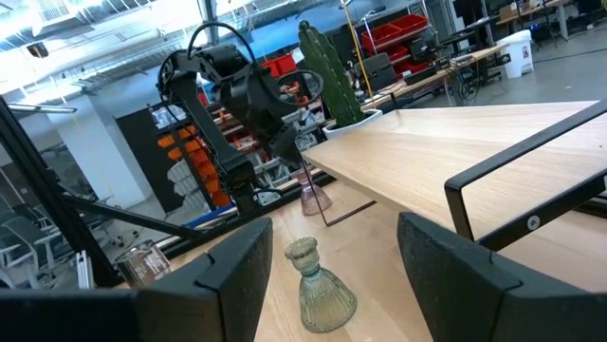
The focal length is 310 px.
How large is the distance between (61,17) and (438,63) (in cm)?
415.1

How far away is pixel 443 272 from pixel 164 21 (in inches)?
198.10

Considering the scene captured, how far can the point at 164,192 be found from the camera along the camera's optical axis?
14.924ft

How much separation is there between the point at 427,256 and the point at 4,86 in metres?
5.565

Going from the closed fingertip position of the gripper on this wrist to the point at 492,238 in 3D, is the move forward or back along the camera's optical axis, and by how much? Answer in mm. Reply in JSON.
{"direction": "forward", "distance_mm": 47}

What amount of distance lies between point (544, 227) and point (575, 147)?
0.202 meters

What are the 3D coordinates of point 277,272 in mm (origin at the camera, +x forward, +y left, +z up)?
(495, 46, -158)

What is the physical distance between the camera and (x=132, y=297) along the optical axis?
3.5 cm

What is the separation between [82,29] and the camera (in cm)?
381.4

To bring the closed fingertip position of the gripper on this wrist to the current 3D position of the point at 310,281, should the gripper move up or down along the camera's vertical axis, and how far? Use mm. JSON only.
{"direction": "down", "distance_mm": 104}

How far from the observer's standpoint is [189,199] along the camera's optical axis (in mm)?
2960

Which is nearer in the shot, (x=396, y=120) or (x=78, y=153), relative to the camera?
(x=396, y=120)

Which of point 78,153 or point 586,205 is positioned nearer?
point 586,205

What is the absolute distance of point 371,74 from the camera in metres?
3.191

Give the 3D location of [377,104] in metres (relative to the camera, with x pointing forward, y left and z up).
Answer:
(2.521, -0.584, 0.564)

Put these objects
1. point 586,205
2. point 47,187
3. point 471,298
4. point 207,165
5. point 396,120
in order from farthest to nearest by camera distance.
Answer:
point 207,165
point 47,187
point 396,120
point 586,205
point 471,298

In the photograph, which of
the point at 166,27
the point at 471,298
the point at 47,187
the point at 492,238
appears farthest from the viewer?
the point at 166,27

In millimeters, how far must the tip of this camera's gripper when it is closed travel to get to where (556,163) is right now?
165

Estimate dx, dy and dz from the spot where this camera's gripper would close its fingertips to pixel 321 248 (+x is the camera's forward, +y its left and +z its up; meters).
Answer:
(0.404, -0.015, -0.106)

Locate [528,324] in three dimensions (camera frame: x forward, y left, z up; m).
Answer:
(0.051, -0.038, -0.025)

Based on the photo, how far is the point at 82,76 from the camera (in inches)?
169.54

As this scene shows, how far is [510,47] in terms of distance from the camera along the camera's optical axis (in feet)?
12.357

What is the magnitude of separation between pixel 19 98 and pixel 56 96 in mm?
411

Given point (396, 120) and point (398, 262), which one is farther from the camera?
point (396, 120)

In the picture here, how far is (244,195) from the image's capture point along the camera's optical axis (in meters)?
0.755

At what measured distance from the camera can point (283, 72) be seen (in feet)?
7.942

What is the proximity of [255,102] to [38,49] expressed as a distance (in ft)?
15.870
